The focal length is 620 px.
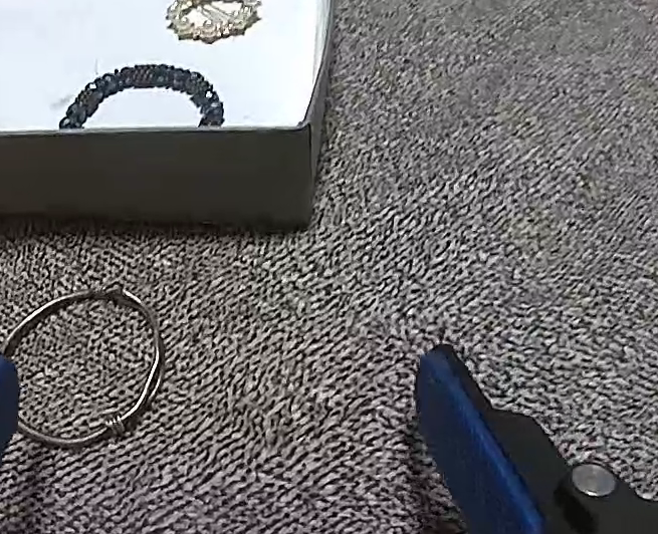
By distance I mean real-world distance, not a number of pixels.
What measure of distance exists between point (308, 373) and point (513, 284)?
0.061 m

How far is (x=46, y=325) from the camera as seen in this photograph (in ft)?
0.509

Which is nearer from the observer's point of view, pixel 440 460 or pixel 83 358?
pixel 440 460

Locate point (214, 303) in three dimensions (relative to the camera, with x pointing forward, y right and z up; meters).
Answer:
(0.158, -0.029, -0.010)

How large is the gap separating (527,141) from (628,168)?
38 millimetres

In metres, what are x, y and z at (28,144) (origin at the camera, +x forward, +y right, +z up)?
(0.149, -0.080, 0.032)

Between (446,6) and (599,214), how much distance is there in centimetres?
12.8

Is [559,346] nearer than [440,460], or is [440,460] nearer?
[440,460]

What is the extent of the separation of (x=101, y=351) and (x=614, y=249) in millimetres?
147

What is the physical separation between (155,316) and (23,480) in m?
0.054

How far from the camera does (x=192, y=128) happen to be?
14.7 centimetres

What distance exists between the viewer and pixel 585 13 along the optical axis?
10.13 inches

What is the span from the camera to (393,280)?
0.535ft

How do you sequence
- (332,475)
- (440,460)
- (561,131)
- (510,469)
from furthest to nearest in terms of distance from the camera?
(561,131) > (332,475) > (440,460) > (510,469)

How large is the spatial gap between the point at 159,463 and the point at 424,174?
0.115m

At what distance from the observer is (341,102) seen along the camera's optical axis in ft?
0.703

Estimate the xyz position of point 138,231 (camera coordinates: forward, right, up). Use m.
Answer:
(0.175, -0.055, 0.010)

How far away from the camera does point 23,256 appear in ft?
0.561

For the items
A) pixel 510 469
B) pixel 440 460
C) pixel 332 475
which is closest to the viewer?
pixel 510 469

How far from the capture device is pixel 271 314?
0.513ft

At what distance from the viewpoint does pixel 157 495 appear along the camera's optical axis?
0.129 meters

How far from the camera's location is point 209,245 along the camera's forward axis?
17.1cm

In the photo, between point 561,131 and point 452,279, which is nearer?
point 452,279
